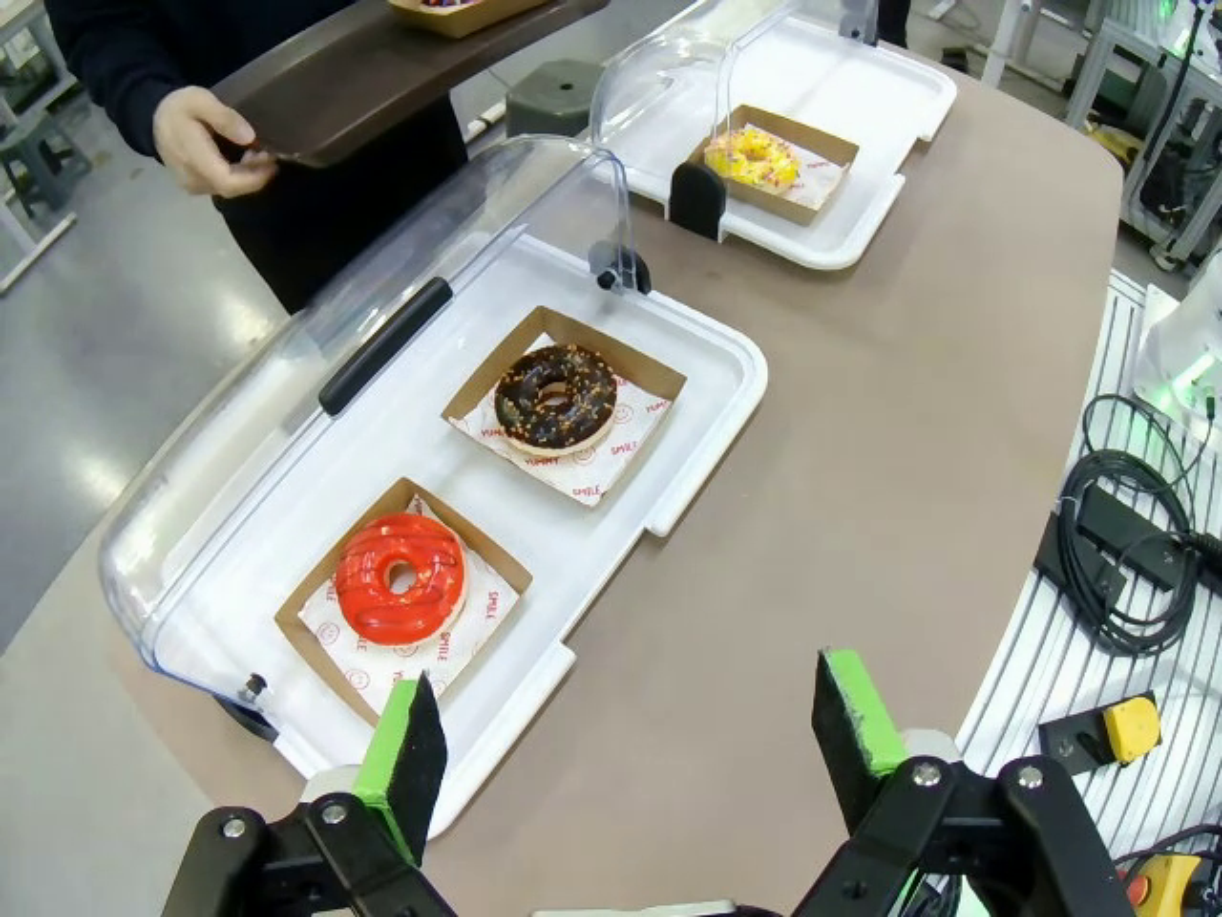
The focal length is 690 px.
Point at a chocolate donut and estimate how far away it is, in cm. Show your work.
Location: (554, 400)
Edges: (495, 399), (615, 399)
Span in pixels = 615 - 495 = 120 px
Real span ≈ 9.1 cm
Depth = focal length * real span / span in pixels = 690 * 9.1 / 120 = 52.3 cm
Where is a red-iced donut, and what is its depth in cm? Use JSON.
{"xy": [392, 619], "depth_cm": 43.8}
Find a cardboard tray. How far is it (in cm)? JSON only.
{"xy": [396, 497], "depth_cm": 48.4}
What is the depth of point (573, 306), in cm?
57.9
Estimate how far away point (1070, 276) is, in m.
0.599
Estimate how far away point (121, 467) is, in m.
1.634
